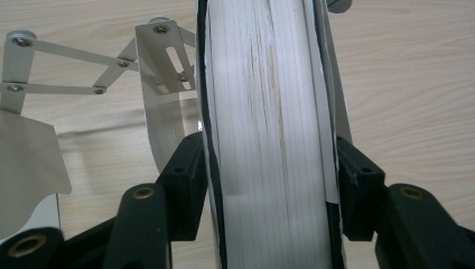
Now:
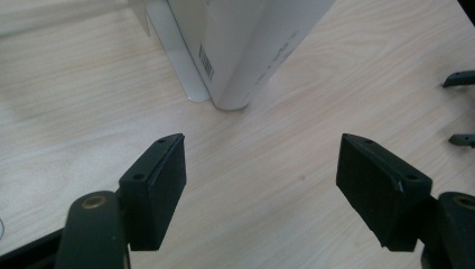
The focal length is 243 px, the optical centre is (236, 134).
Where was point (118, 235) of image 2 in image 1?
on the gripper
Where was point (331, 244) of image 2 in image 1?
out of view
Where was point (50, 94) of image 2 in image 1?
[113, 180]
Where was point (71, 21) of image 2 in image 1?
[142, 125]
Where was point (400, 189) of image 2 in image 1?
on the gripper
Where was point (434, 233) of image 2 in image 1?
on the gripper
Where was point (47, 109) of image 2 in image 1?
[108, 190]
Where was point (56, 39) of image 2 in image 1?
[129, 138]
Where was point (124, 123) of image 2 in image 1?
hidden
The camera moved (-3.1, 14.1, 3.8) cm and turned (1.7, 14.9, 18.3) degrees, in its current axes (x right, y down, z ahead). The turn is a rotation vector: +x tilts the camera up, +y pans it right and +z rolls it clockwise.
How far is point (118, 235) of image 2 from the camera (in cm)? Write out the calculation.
Same point in image 1: it moves with the camera, so can't triangulate
Depth by eye ≈ 5.3 cm
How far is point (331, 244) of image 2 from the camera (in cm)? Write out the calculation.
Same point in image 1: out of view, so can't triangulate
Depth by eye ≈ 22.4 cm
